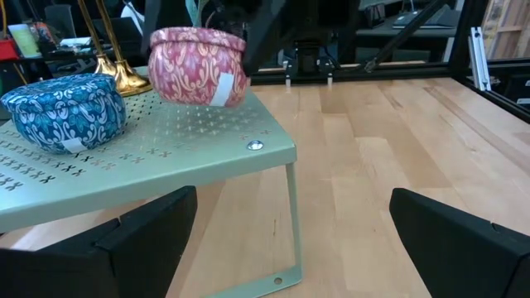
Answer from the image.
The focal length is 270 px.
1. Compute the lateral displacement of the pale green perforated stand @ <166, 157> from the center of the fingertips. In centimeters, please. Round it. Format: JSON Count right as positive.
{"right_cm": -7}
